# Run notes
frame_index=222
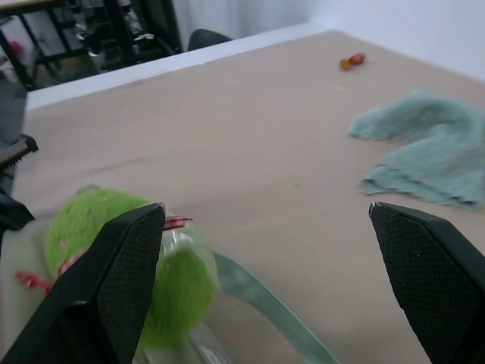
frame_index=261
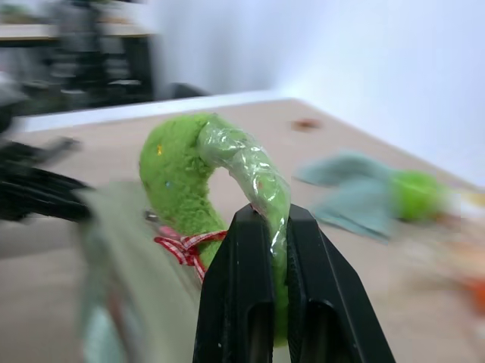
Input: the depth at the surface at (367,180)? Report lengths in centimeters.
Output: 44.0
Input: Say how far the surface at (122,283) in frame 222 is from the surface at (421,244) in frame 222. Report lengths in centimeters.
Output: 7.3
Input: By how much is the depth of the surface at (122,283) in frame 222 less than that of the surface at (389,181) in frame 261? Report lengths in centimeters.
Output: 36.8
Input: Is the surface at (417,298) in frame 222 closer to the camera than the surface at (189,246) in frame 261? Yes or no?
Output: yes
